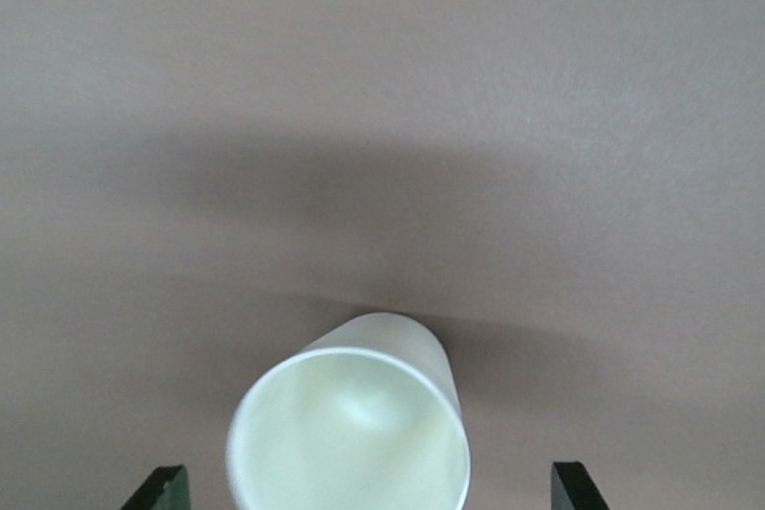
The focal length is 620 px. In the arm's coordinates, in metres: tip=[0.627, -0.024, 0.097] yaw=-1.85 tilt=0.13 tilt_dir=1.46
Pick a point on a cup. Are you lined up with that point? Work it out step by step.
Cup: pixel (384, 409)
Going straight down, the gripper lands at: (412, 357)
Error right in the image ≈ -0.013 m
Error up in the image ≈ -0.021 m
Image right, in the arm's axes = (cos(yaw), sin(yaw)) = (cos(-1.85), sin(-1.85)) = (-0.276, -0.961)
Image up, in the arm's axes = (-sin(yaw), cos(yaw)) = (0.961, -0.276)
Move = error right · image right + error up · image up = -0.013 · (-0.276, -0.961) + (-0.021) · (0.961, -0.276) = (-0.017, 0.018) m
New position = tip + move = (0.627, -0.024) + (-0.017, 0.018) = (0.610, -0.006) m
Length of the move = √((-0.017)² + 0.018²) = 0.025 m
Lined up (within 0.02 m)? 0.025 ≥ 0.02, so no
